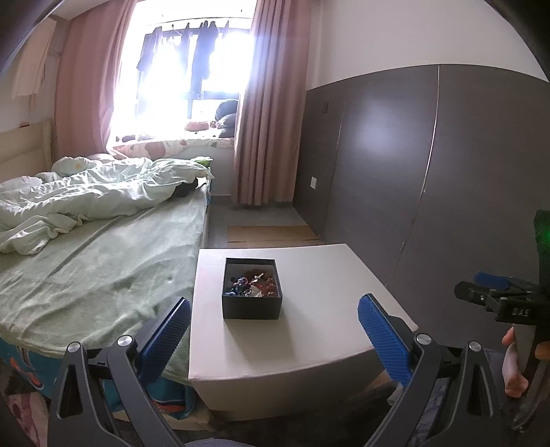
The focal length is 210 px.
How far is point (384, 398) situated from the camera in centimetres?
52.7

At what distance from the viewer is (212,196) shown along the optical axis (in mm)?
1968

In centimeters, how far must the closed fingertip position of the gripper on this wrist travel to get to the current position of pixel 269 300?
23.1

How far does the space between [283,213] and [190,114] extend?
1851 mm

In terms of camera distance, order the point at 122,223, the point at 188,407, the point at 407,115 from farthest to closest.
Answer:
1. the point at 407,115
2. the point at 122,223
3. the point at 188,407

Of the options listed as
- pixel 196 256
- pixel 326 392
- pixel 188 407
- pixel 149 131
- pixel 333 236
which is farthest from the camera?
pixel 149 131

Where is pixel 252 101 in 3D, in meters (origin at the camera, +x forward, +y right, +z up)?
(1.493, -0.195, 1.114)

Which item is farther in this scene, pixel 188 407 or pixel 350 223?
pixel 350 223

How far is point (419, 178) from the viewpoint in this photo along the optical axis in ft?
2.24

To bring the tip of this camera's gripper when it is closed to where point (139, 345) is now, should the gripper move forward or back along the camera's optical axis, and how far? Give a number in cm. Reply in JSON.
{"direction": "back", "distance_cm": 6.6}

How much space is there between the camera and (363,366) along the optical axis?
1.153ft

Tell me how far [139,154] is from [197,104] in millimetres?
1218

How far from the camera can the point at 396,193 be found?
82.1 cm

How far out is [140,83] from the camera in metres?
1.57

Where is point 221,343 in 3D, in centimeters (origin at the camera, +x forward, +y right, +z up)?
(30.9, -9.0, -17.7)

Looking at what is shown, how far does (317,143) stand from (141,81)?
2.12 metres

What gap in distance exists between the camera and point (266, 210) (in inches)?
79.56

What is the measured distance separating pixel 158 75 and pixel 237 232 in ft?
6.81

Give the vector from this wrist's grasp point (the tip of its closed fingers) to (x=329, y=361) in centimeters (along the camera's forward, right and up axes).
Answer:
(16.2, 8.8, -17.0)

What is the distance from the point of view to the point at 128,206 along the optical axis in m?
0.68

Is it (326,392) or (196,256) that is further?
(196,256)

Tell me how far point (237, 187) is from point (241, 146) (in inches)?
14.72

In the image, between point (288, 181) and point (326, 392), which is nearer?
point (326, 392)

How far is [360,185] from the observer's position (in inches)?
42.75

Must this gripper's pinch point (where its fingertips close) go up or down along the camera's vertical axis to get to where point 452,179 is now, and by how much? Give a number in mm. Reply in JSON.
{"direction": "up", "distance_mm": 231}

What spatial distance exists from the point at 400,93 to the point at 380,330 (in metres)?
1.05

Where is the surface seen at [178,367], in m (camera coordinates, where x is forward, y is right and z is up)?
(0.261, -0.152, -0.208)
